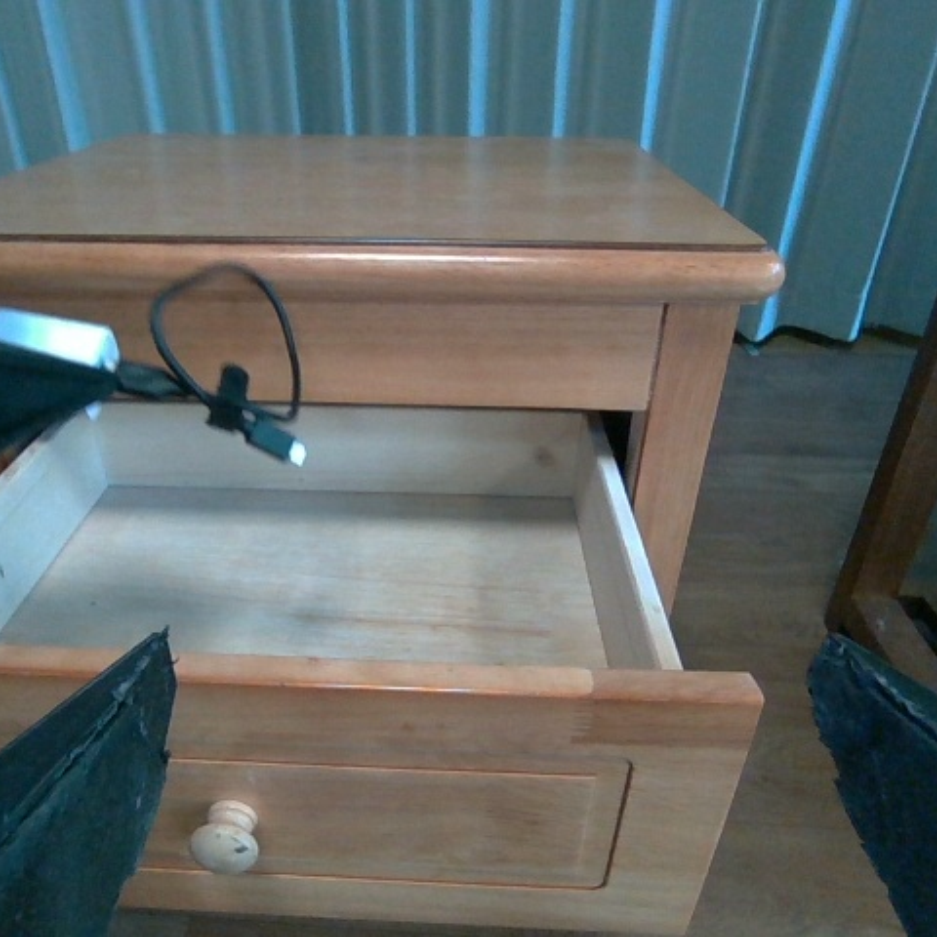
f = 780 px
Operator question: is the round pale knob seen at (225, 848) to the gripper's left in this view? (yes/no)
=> Yes
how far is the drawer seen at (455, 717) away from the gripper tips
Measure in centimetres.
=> 17.2
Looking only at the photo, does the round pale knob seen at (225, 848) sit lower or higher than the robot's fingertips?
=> Lower
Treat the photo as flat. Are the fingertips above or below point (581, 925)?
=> Above
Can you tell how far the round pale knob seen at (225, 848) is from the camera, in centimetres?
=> 27.7
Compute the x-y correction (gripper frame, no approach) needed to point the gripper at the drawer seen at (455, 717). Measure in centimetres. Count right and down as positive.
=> (0.5, 13.2)
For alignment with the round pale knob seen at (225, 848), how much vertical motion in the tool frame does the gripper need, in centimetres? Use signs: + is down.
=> 18.4
